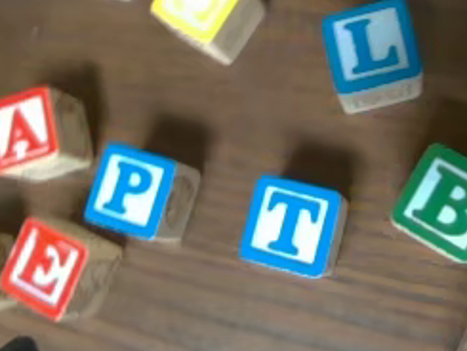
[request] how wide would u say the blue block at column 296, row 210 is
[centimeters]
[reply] roughly 3.1cm
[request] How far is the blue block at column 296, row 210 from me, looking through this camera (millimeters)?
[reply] roughly 213mm
